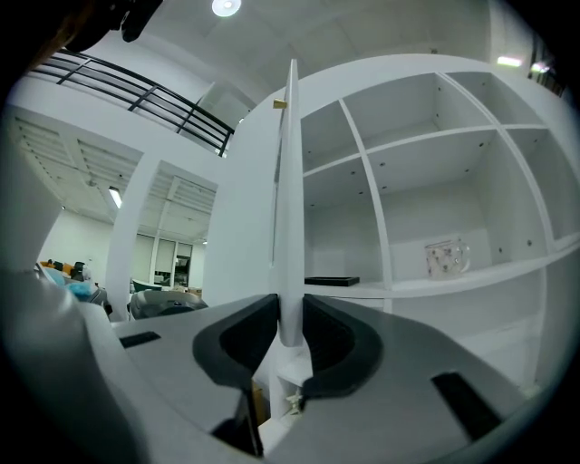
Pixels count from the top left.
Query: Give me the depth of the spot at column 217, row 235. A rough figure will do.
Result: 1.2 metres
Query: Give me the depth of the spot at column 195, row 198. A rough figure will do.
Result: 2.2 metres
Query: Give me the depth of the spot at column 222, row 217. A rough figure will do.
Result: 1.3 metres
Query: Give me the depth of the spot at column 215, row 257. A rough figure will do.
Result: 1.2 metres
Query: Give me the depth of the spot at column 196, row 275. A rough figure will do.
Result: 4.8 metres
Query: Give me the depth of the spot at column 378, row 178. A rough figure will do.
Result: 0.4 metres
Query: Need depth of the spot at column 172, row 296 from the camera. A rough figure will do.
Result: 0.7 metres
